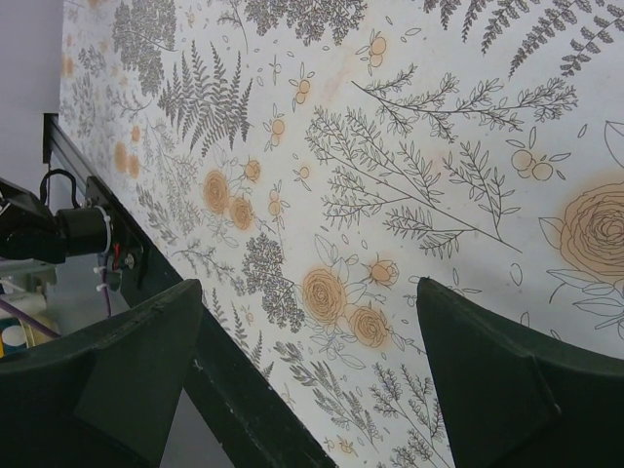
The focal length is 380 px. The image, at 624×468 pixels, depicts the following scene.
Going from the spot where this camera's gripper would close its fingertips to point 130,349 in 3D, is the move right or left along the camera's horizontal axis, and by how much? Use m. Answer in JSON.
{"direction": "left", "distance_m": 0.042}

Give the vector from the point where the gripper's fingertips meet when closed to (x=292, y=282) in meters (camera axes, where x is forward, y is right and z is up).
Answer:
(0.144, -0.014, -0.014)

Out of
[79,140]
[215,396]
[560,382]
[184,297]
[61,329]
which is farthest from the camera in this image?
[61,329]

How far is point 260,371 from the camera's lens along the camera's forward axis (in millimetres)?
333

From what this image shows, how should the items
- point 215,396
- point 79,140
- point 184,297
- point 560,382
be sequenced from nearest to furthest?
point 560,382
point 184,297
point 215,396
point 79,140

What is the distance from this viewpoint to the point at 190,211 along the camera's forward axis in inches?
15.08

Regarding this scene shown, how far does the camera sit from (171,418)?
0.383 feet

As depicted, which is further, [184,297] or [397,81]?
[397,81]

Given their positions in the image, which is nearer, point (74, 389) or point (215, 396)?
point (74, 389)

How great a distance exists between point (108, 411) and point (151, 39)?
42.1 cm

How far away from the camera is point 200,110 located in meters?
0.35

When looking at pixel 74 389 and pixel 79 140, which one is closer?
pixel 74 389

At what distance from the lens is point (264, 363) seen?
0.33 meters

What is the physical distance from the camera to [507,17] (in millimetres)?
175

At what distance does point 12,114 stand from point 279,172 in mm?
609

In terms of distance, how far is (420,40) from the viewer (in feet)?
0.67

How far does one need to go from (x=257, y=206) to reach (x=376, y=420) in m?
0.18

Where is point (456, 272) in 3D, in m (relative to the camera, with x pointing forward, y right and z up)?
(0.205, 0.078, -0.018)

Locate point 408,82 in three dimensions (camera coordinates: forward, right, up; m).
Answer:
(0.212, 0.053, 0.087)

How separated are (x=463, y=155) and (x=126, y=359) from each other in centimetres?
17.6

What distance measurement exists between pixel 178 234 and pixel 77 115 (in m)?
0.33

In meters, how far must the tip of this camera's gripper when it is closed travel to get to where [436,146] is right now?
0.11

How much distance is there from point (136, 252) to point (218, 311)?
17.0cm

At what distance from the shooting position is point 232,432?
37.7 centimetres

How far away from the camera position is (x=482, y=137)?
0.19 metres

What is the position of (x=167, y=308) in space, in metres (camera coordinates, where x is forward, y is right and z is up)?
(0.113, -0.043, -0.021)

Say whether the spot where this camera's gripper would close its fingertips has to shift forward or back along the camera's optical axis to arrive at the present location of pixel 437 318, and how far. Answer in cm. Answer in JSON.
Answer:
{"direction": "back", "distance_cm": 2.5}
